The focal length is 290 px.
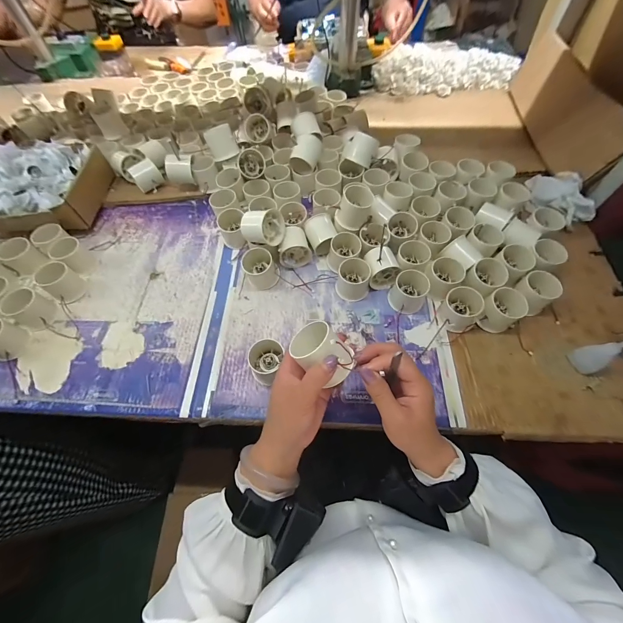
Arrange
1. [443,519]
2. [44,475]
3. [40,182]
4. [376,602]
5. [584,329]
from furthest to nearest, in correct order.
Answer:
[44,475], [40,182], [584,329], [443,519], [376,602]

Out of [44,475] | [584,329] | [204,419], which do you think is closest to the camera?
[204,419]

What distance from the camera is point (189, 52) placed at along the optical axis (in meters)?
1.009

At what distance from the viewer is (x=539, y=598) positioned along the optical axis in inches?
8.46

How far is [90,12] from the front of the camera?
3.975 feet

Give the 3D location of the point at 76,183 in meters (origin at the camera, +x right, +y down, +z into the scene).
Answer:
(-0.443, -0.241, 0.540)

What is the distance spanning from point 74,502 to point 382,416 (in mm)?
822

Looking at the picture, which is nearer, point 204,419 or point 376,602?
point 376,602

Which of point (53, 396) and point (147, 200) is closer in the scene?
point (53, 396)

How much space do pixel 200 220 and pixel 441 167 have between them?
1.631ft

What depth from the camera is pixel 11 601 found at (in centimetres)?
84.9

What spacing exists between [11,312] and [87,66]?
0.928 metres

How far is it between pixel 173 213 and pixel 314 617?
0.653 metres

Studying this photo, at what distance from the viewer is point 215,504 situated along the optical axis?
11.78 inches

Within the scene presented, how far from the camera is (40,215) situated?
0.529 metres

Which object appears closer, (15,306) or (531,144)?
(15,306)

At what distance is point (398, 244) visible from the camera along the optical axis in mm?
482

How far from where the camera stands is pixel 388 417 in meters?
0.287

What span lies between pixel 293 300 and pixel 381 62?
30.70 inches

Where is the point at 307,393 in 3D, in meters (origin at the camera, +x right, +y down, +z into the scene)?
(-0.004, 0.080, 0.278)

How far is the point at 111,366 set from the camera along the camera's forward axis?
446 mm

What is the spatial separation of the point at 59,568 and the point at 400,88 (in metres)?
1.845

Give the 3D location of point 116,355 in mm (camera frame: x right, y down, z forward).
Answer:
(-310, 71, 454)
